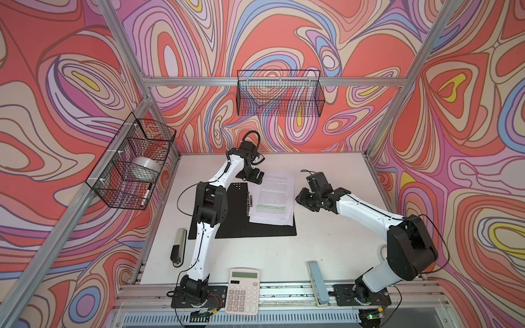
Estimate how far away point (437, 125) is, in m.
0.77
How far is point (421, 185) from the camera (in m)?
0.85
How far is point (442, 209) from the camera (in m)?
0.75
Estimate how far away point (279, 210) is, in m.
0.98
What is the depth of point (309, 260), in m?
0.84
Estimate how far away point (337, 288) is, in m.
0.76
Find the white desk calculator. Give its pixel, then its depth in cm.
(244, 284), 75.5 cm
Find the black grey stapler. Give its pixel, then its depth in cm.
(177, 254), 79.8 cm
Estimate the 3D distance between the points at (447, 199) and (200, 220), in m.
0.88
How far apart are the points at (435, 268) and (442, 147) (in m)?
0.47
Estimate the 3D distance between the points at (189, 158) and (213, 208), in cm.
74.8
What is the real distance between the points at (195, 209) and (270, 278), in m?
0.41
